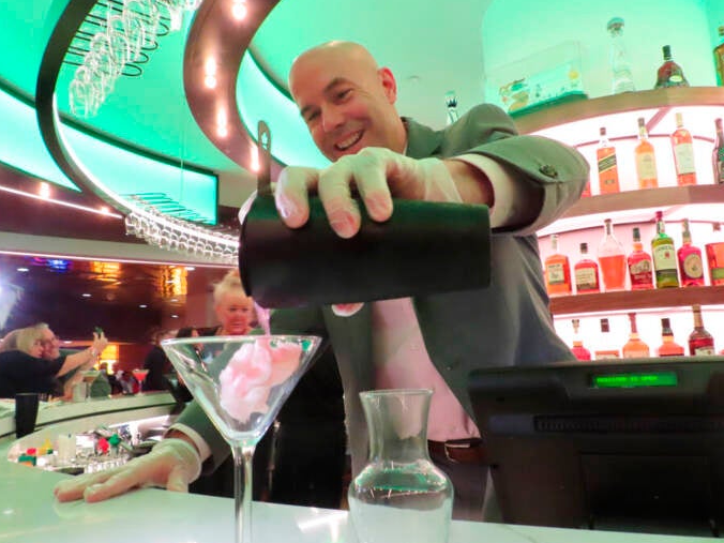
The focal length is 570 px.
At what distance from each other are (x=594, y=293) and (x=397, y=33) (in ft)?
6.90

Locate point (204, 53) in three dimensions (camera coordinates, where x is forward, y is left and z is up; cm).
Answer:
(275, 76, 106)

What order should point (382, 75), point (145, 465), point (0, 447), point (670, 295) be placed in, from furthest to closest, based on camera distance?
point (0, 447) > point (670, 295) > point (382, 75) > point (145, 465)

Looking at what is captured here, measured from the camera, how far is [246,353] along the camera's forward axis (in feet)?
1.77

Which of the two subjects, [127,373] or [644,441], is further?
[127,373]

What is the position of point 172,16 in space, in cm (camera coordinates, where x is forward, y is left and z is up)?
(214, 71, 96)

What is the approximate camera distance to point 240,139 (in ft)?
12.8

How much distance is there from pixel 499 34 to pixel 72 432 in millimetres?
3114

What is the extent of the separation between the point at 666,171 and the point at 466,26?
1.61 metres

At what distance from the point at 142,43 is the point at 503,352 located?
2135 mm

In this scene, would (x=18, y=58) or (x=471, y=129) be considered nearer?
(x=471, y=129)

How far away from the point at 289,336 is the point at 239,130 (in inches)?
133

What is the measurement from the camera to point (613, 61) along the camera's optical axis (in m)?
2.24

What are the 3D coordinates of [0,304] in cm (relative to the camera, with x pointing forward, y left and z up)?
(76, 48, -4)

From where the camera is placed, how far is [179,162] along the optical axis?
206 inches

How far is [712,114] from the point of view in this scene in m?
2.10

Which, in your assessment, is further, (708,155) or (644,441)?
(708,155)

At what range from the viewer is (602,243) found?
223 cm

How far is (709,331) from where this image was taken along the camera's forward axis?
217 cm

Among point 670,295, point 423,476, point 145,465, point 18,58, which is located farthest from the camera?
point 18,58

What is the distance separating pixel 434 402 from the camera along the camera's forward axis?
105 centimetres

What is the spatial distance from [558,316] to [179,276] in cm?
594

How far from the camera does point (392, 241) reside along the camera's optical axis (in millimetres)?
524
